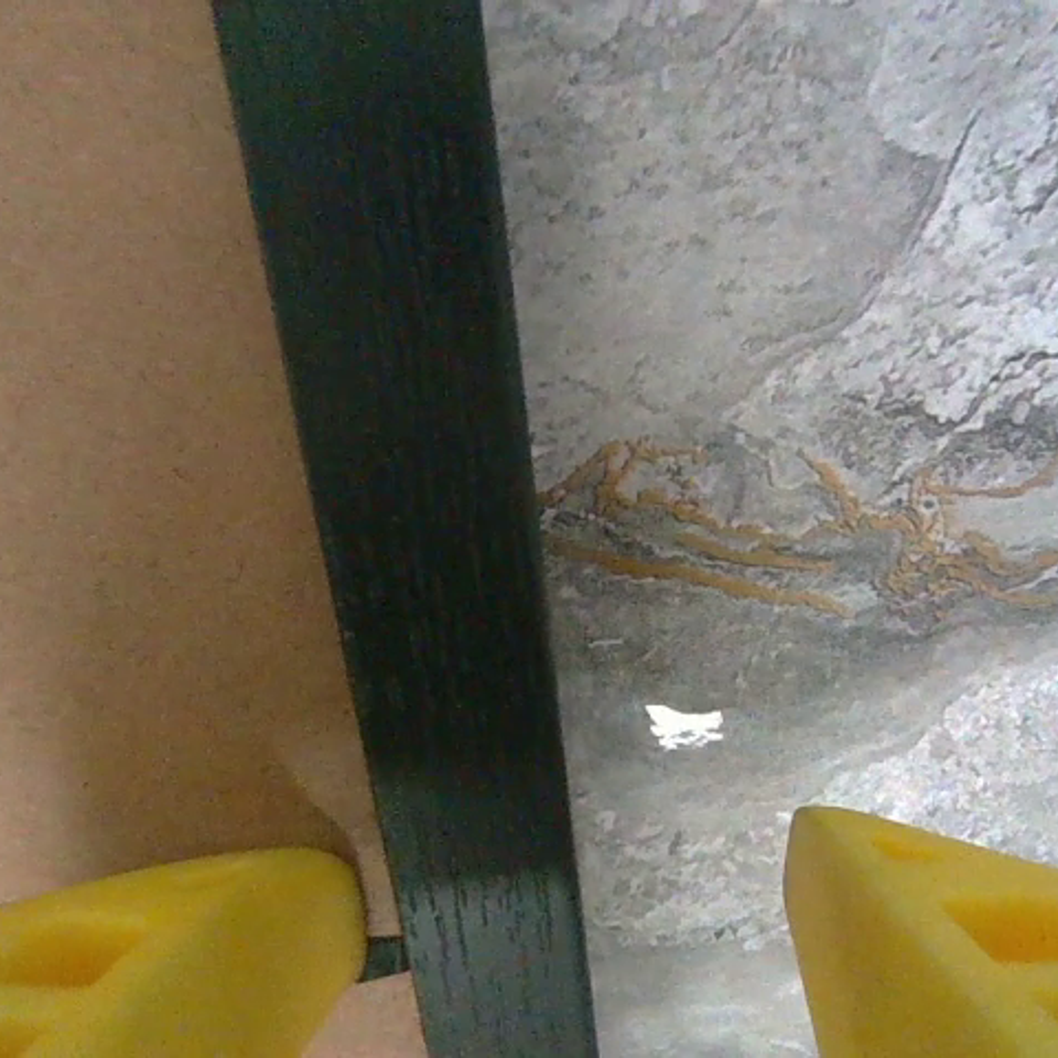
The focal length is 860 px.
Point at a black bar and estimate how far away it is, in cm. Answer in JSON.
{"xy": [362, 100], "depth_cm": 6.2}
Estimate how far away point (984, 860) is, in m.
0.076
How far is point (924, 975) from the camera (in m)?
0.063
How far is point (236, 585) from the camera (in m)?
0.082
